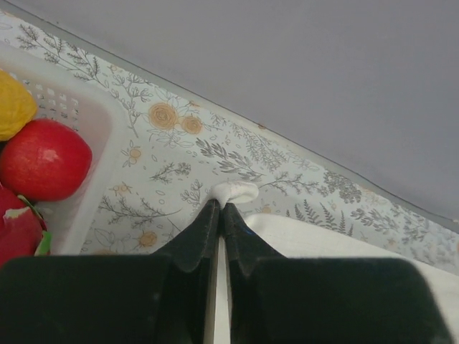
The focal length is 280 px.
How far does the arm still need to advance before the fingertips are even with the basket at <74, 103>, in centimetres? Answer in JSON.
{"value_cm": 13.1}

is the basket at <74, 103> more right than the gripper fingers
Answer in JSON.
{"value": false}

